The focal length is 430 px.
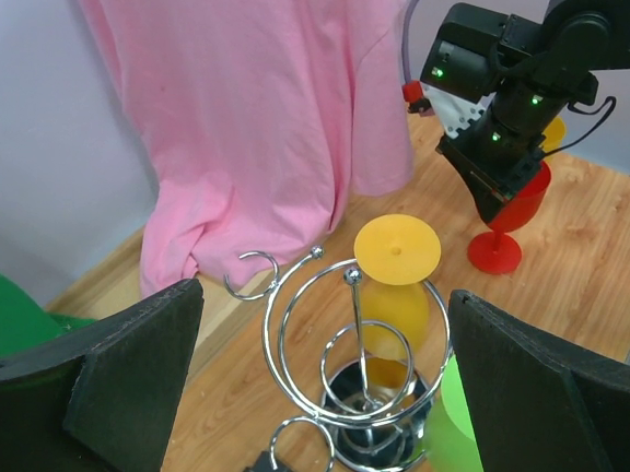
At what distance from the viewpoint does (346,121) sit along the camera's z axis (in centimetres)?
50.8

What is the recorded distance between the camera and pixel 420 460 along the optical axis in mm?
470

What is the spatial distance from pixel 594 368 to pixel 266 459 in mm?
479

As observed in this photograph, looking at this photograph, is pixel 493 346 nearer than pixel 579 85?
Yes

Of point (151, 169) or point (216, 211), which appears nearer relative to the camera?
point (216, 211)

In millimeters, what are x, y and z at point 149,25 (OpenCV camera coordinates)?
(-200, -255, 518)

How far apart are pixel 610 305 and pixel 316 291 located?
0.404m

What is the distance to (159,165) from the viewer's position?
70.7 cm

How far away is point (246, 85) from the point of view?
50.8 cm

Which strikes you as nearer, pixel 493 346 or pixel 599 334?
pixel 493 346

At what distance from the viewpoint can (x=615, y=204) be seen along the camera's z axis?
658mm

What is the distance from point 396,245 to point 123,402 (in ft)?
1.005

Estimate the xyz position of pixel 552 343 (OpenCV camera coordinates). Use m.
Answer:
(0.053, 0.024, 0.092)

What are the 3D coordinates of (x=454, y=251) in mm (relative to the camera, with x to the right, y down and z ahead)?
(213, 24, 646)

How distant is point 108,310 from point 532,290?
0.626m

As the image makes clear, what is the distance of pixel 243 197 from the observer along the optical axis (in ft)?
2.251

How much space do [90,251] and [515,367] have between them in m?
0.763

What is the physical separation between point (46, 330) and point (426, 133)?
27.03 inches

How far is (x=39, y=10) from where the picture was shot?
1.702 ft

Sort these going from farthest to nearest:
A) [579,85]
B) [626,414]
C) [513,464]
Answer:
1. [579,85]
2. [513,464]
3. [626,414]

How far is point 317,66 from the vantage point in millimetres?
467

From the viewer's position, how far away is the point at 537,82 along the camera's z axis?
1.079 ft

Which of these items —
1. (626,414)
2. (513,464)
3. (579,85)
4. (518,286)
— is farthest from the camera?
(518,286)
